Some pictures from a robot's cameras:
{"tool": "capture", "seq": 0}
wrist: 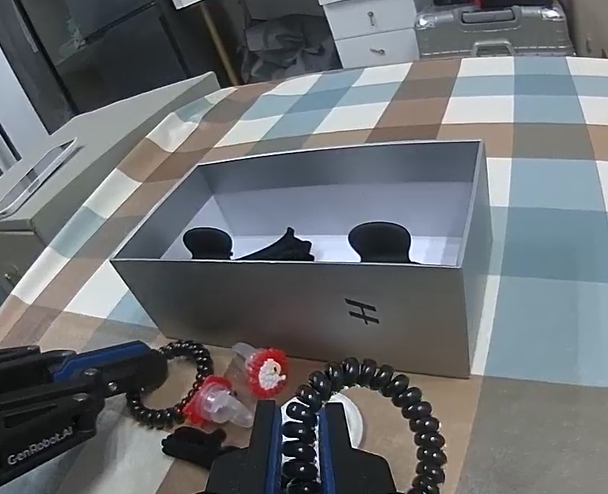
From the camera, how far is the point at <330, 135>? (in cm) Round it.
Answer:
43 centimetres
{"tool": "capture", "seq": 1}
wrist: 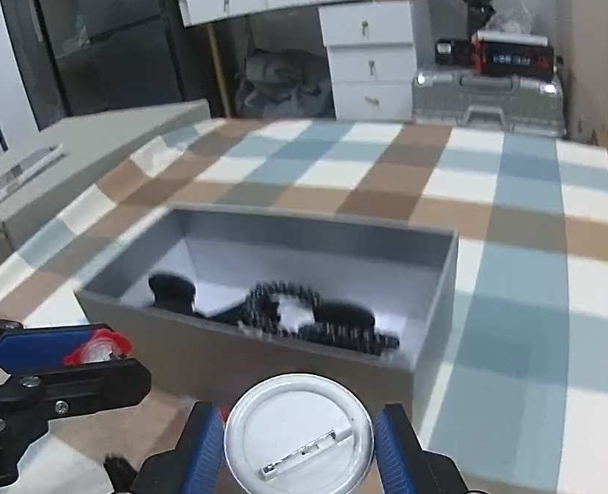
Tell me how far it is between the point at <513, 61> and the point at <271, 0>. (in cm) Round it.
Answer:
91 centimetres
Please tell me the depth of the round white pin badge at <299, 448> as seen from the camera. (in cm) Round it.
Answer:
12 centimetres
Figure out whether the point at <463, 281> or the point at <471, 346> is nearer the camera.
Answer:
The point at <471, 346>
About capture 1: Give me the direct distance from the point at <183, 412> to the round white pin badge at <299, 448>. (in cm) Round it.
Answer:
13 centimetres
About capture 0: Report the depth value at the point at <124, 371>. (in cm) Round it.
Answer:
21 centimetres
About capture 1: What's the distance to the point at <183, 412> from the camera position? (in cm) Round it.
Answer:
23 centimetres
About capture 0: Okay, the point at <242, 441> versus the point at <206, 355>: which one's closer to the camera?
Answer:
The point at <242, 441>
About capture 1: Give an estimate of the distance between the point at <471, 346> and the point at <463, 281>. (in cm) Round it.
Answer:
6 centimetres
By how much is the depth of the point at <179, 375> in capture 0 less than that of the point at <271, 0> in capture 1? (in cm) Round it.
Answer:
131 centimetres
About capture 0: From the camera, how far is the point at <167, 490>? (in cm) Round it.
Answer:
18 centimetres
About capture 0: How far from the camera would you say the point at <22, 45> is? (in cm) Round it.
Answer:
216 centimetres
